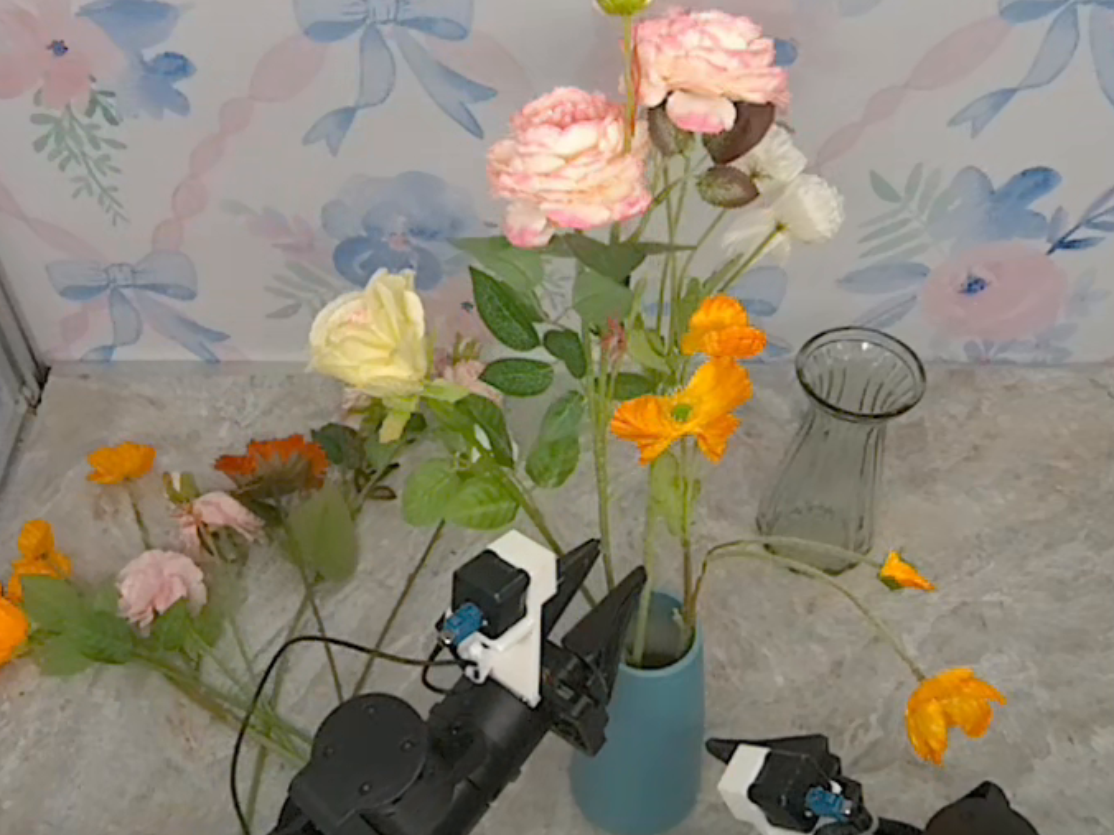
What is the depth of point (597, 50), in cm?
100.9
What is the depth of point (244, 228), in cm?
113.9
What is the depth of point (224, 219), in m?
1.129
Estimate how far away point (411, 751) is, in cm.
57.7
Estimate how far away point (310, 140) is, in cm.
107.3
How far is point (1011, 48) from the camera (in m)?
1.003
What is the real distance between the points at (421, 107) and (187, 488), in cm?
38.5
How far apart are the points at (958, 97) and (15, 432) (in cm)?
95.1
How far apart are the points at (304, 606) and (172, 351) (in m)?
0.364
